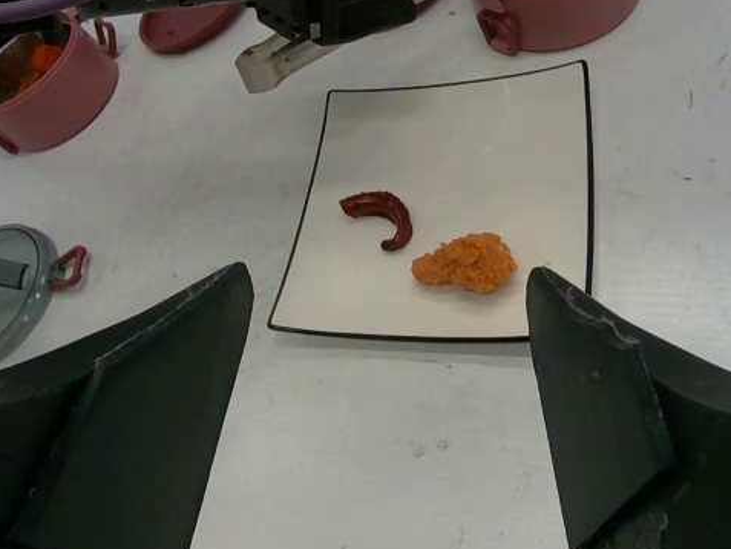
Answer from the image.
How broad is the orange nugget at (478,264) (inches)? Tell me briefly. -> Something like 1.3 in.
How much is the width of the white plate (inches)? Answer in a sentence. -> It's about 8.4 in across.
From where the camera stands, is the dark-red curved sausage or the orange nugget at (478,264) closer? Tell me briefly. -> The orange nugget, by the look of it.
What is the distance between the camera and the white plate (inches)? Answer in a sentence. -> I'd estimate 17.7 in.
